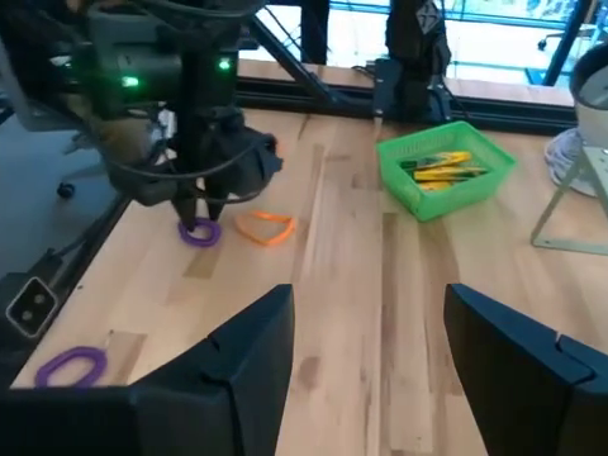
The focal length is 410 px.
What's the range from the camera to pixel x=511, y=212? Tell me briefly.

Somewhere near 52.0 cm.

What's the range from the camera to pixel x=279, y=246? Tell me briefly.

Somewhere near 48.1 cm.

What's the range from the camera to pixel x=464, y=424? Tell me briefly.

Somewhere near 33.6 cm.

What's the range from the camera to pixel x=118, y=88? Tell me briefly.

Somewhere near 32.5 cm.

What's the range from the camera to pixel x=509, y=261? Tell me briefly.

Somewhere near 46.2 cm.

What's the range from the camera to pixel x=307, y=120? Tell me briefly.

Somewhere near 67.7 cm.

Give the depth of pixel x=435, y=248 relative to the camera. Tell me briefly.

About 47.6 cm.

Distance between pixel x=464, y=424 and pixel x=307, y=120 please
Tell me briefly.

50.1 cm or so.

